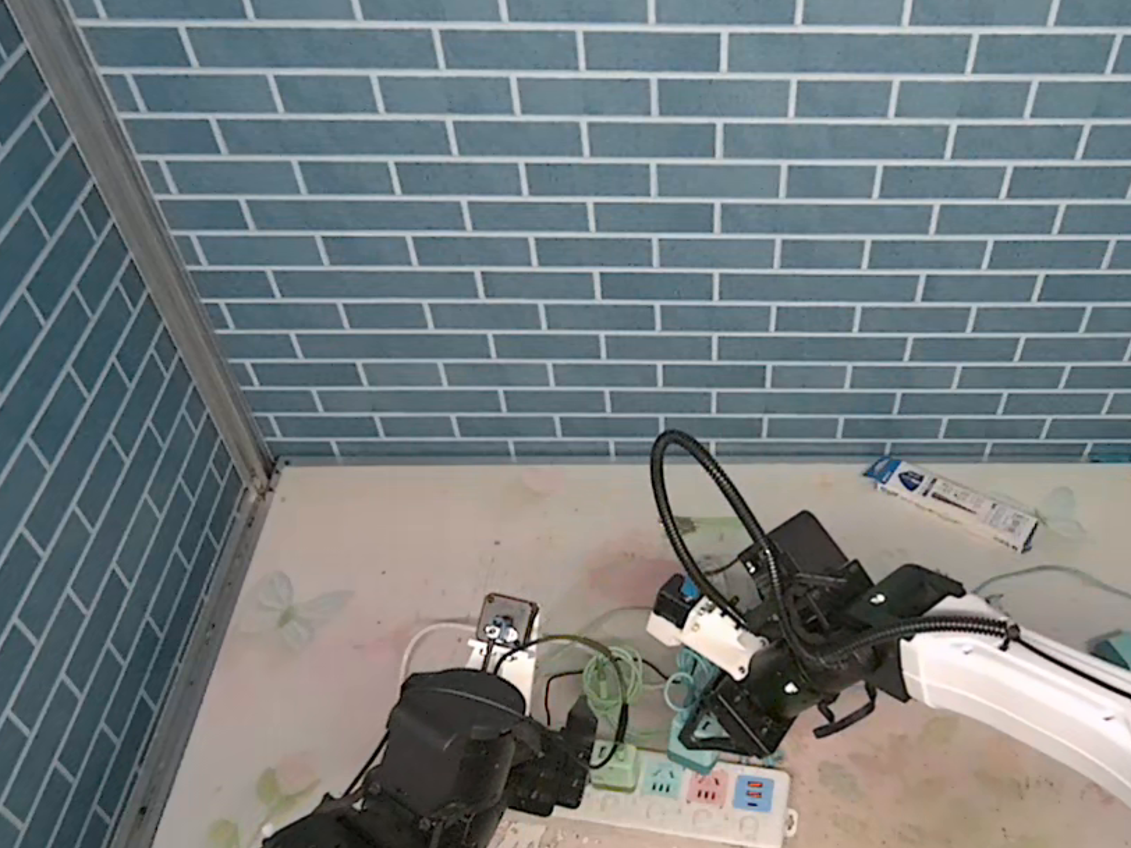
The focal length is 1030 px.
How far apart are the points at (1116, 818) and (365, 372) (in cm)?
92.3
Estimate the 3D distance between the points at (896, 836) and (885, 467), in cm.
46.8
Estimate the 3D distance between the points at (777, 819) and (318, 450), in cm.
74.4
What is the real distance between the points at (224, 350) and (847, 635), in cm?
83.6
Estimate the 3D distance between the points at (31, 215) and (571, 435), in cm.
57.9
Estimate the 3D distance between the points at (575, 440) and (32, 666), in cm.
61.2
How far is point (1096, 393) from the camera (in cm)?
120.9
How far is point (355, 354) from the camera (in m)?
1.156
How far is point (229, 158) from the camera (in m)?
0.979
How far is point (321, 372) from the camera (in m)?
1.179
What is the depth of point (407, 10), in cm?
87.5
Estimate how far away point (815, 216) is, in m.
1.027
